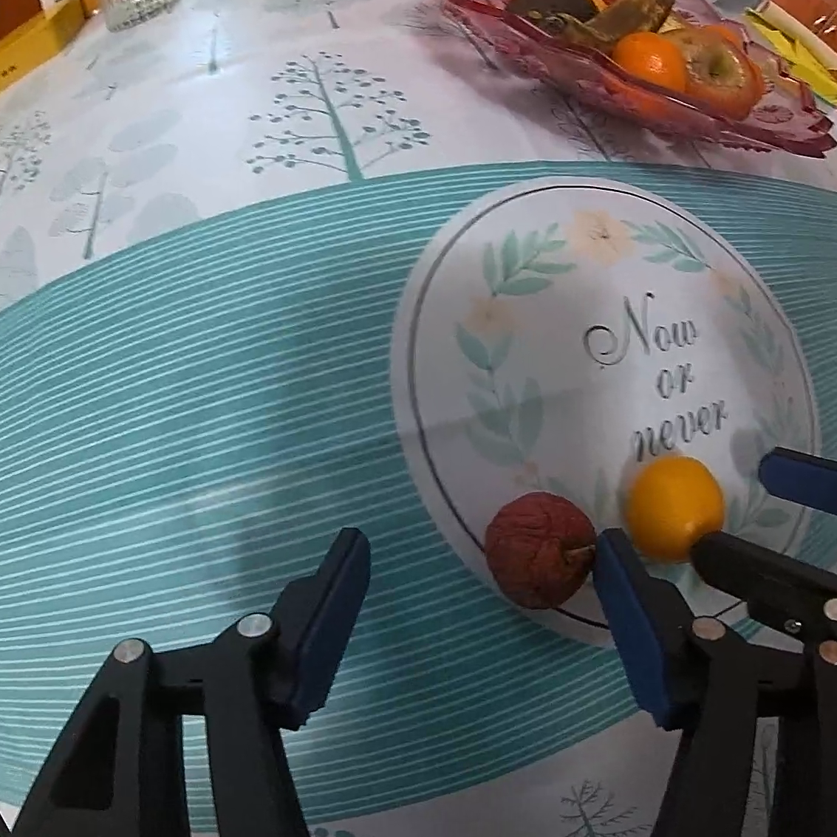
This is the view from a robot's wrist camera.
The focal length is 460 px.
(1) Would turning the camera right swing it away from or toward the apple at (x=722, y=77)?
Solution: toward
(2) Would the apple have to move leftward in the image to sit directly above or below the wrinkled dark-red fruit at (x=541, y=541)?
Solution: yes
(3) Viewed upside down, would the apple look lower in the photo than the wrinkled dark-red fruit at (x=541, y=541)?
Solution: yes
